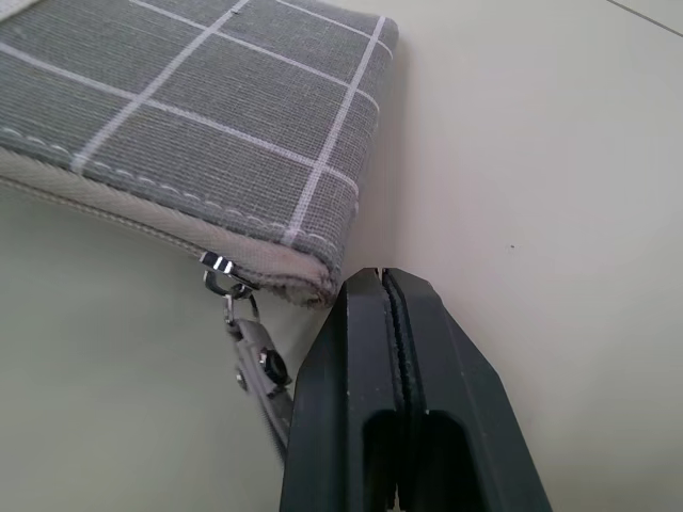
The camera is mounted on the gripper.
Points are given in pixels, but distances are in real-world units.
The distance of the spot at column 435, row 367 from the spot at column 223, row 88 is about 8 centimeters.
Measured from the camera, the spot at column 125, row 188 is 7 centimeters away.
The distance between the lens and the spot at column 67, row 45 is 9 centimeters.
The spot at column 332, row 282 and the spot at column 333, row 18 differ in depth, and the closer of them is the spot at column 332, row 282.
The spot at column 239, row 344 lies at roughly 8 centimeters from the camera.
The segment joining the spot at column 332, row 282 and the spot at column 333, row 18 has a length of 10 centimeters.
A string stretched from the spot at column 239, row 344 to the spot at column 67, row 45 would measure 8 centimeters.
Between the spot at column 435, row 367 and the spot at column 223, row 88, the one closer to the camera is the spot at column 435, row 367.
